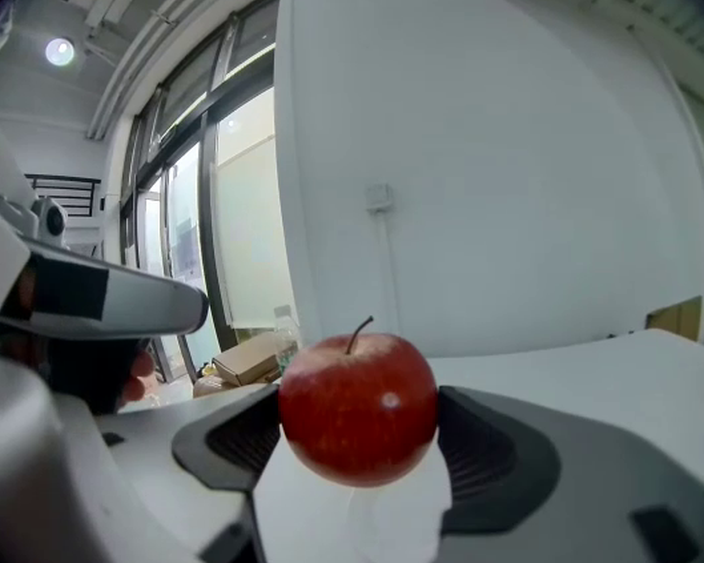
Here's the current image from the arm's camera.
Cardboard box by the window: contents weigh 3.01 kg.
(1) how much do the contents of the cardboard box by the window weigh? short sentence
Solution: The contents of the box weigh 3.01 kg.
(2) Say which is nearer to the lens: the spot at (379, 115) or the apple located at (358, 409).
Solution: The closer one is the apple located at (358, 409).
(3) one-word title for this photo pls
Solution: Grasp
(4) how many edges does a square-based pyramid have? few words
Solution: Eight edges
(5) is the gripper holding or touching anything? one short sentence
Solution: It's holding a red apple between its two fingers.
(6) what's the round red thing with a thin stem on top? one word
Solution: Apple
